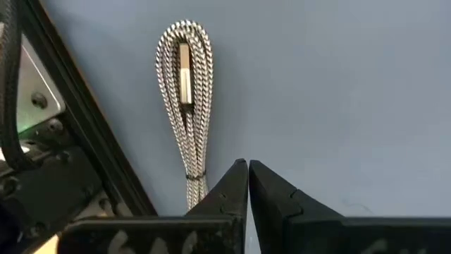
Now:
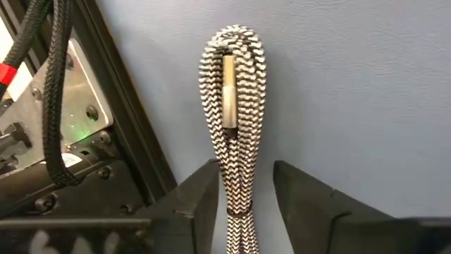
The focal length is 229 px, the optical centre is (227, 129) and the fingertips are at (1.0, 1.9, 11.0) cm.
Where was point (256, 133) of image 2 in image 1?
[208, 107]
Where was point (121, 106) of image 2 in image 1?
[70, 94]
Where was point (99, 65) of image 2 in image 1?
[44, 53]
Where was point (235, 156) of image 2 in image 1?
[192, 128]
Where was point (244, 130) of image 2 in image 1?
[199, 104]
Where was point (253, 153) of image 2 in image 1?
[207, 123]
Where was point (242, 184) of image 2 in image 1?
[198, 151]
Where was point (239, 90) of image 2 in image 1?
[195, 71]
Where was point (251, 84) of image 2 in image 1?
[203, 67]
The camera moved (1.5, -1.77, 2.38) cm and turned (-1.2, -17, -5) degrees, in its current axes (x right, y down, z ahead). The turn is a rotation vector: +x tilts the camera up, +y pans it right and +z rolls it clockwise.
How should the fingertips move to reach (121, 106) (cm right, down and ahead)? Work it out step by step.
In image 1: (70, 94)
Lens distortion: small
Without the rotation = (70, 94) rotated by (1.2, 17, 5) degrees = (158, 85)
Disparity in x = 158 − 121 = 37 px
Pixels from centre = 158 − 227 = -69 px
Depth = (focal length × move right − pixels from centre × move ahead) / disparity = (229 × 1.5 − (-69) × 2.38) / 37 = (343.5 − (-164.22)) / 37 = 507.72 / 37 = 13.7 cm
Right of the camera = (x − centre x) × depth / focal length = (121 − 227) × 13.7 / 229 = -6.3 cm
Down from the camera = (y − centre y) × depth / focal length = (106 − 129) × 13.7 / 229 = -1.4 cm
From the fingertips = (right, down, depth) − fingertips = (-6.3, -1.4, 13.7) − (1.0, 1.9, 11.0) = (-7.3, -3.3, 2.7) cm
Between the fingers? no
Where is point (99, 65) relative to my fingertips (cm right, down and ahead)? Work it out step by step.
In image 1: (44, 53)
Lens distortion: small
Without the rotation = (44, 53) rotated by (1.2, 17, 5) degrees = (141, 49)
Disparity in x = 141 − 99 = 42 px
Pixels from centre = 141 − 227 = -86 px
Depth = (focal length × move right − pixels from centre × move ahead) / disparity = (229 × 1.5 − (-86) × 2.38) / 42 = (343.5 − (-204.68)) / 42 = 548.18 / 42 = 13.1 cm
Right of the camera = (x − centre x) × depth / focal length = (99 − 227) × 13.1 / 229 = -7.3 cm
Down from the camera = (y − centre y) × depth / focal length = (65 − 129) × 13.1 / 229 = -3.7 cm
From the fingertips = (right, down, depth) − fingertips = (-7.3, -3.7, 13.1) − (1.0, 1.9, 11.0) = (-8.3, -5.6, 2.1) cm
Between the fingers? no
